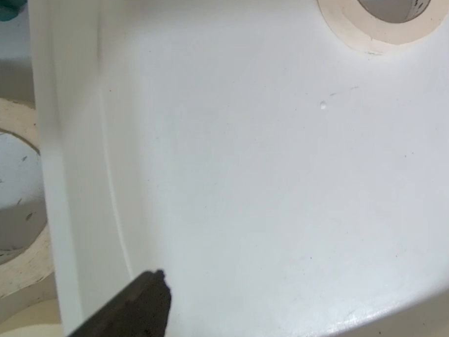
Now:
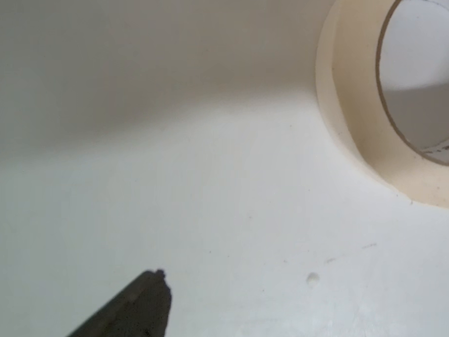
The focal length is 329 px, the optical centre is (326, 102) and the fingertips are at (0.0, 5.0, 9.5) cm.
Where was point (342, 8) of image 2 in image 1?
out of view
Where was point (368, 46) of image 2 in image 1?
out of view
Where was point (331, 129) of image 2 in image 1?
[327, 17]
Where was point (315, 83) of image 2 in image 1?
out of view
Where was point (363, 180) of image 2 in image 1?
[348, 50]
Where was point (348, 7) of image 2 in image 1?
out of view
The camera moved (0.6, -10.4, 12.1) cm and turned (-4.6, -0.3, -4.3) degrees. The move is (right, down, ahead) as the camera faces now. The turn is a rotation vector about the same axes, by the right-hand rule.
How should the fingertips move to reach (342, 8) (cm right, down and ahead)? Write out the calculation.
Same point in image 1: out of view, so can't triangulate
Estimated depth ≈ 13.1 cm
Right of the camera ≈ 0.6 cm
Down from the camera ≈ -3.5 cm
Offset = (right, down, depth) - fingertips = (0.6, -3.5, 13.1) - (0.0, 5.0, 9.5) = (0.6, -8.5, 3.6) cm
Between the fingers? no
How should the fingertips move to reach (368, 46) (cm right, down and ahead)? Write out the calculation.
Same point in image 1: out of view, so can't triangulate
Estimated depth ≈ 13.5 cm
Right of the camera ≈ 1.7 cm
Down from the camera ≈ -2.1 cm
Offset = (right, down, depth) - fingertips = (1.7, -2.1, 13.5) - (0.0, 5.0, 9.5) = (1.7, -7.1, 4.0) cm
Between the fingers? no
